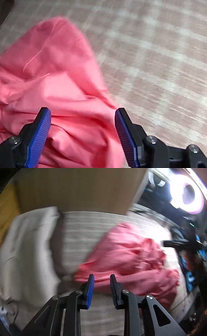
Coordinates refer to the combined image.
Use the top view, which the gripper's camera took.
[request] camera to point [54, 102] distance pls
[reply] ~15.4 cm
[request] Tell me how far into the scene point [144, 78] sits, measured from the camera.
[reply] ~16.8 cm
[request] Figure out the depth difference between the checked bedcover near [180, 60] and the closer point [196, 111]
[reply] ~2.2 cm
